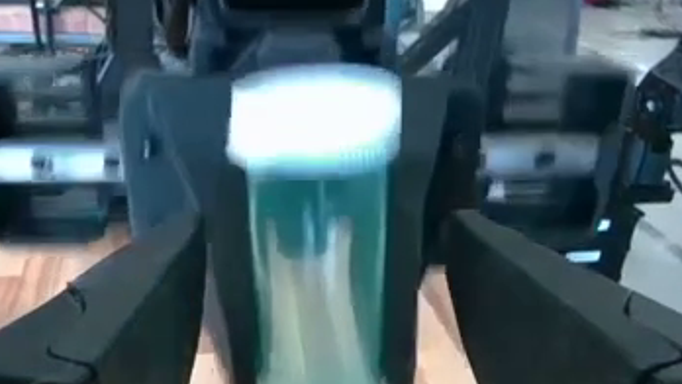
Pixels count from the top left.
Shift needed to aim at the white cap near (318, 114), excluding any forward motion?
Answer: To aim the arm at the white cap near (318, 114), jog it 0.4 centimetres to the left and 2.1 centimetres up.
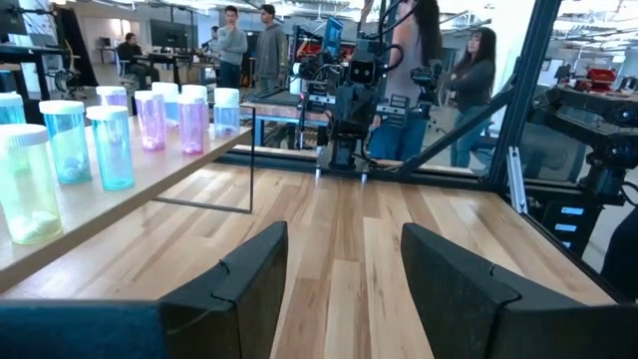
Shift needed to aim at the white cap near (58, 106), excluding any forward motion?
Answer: To aim the arm at the white cap near (58, 106), jog it 20.5 centimetres to the left and 2.8 centimetres up.
